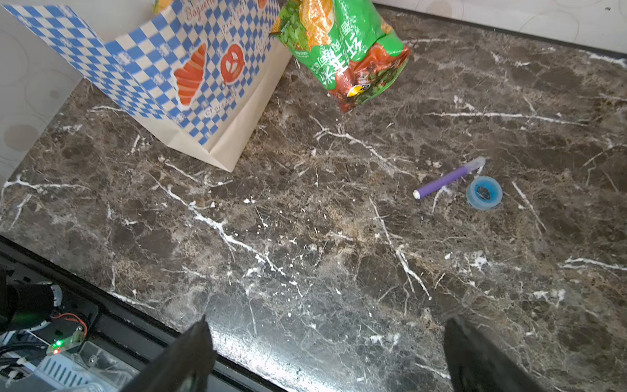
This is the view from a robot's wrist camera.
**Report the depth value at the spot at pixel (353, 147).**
48.3 cm

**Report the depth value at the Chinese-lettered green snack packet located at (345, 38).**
24.4 cm

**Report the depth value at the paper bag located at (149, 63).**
27.7 cm

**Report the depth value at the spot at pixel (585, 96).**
44.6 cm

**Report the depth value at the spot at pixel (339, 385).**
38.8 cm

